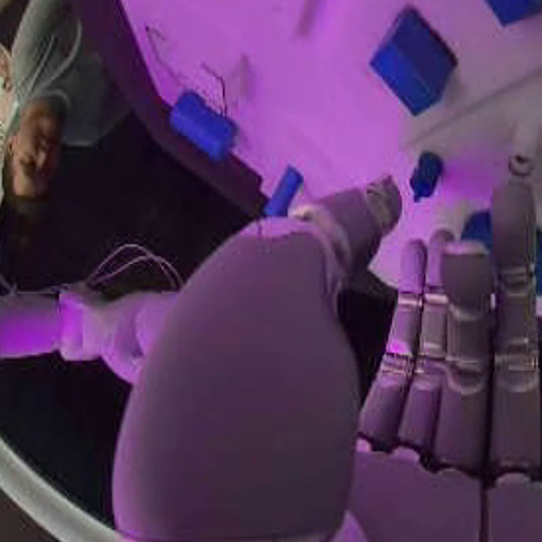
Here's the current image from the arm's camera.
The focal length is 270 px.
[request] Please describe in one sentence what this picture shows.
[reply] A robotic hand with jointed fingers is positioned near a light-coloured surface bearing several blue objects under purple lighting, while a person is visible in the background.
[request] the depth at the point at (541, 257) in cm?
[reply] 8.5
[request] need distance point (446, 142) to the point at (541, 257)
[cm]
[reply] 6.8
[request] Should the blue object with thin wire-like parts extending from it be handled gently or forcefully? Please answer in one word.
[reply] Gently
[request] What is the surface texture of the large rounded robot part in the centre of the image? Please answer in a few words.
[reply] Smooth and matte
